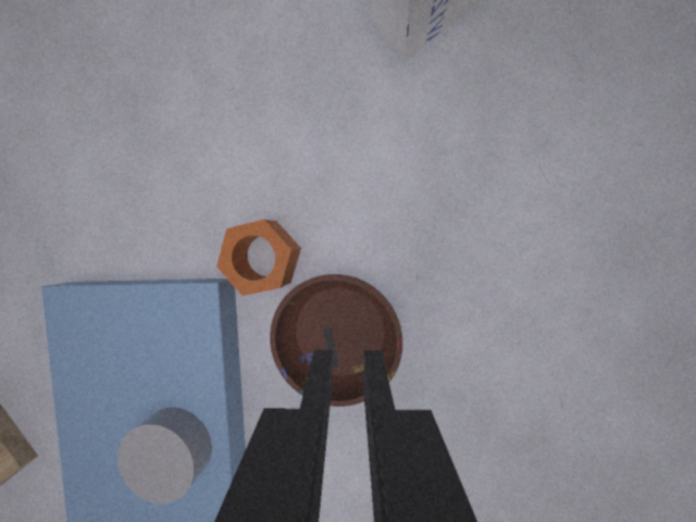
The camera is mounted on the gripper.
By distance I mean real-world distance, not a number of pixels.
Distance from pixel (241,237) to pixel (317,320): 6 centimetres
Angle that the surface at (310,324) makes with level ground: 0°
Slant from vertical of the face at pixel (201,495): 90°
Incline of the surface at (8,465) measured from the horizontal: 1°
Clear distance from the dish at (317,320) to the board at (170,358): 3 centimetres
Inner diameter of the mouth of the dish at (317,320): 7 centimetres
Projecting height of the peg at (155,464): 2 centimetres
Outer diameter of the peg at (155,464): 5 centimetres
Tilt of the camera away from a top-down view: 9°
